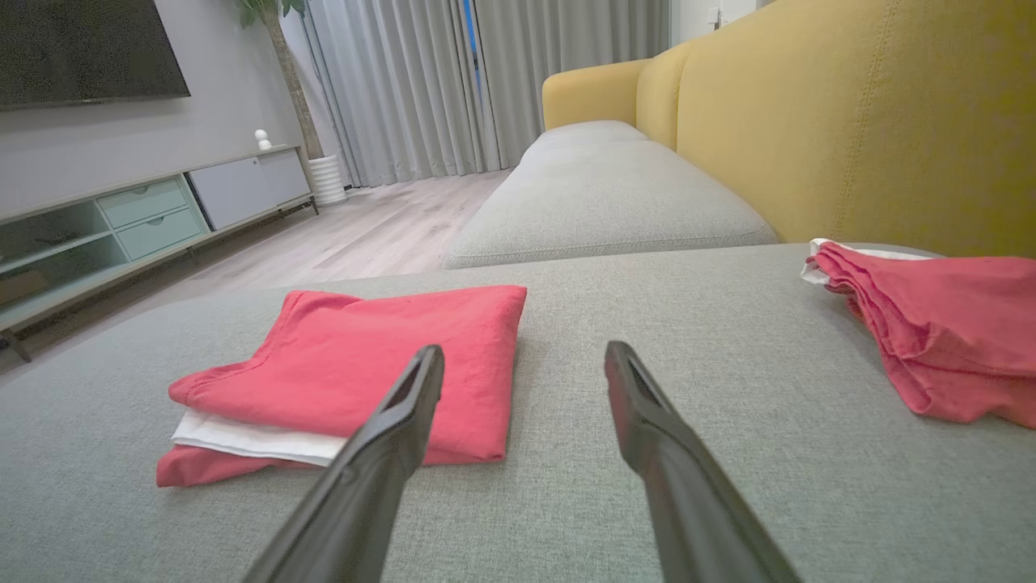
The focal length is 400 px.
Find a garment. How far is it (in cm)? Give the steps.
Location: (380, 355)
Edge pixels: (172, 383), (512, 374)
Apparent span = sqrt((512 - 172)^2 + (383 - 374)^2) = 340 px
Real span ≈ 21.7 cm
Depth = focal length * real span / apparent span = 400 * 21.7 / 340 = 25.5 cm
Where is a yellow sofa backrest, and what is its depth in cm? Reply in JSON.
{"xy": [849, 121], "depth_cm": 47.8}
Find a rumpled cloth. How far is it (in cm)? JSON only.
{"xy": [947, 324], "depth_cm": 20.8}
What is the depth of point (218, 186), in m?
2.129
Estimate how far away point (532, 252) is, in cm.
63.4
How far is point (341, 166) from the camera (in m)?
3.845
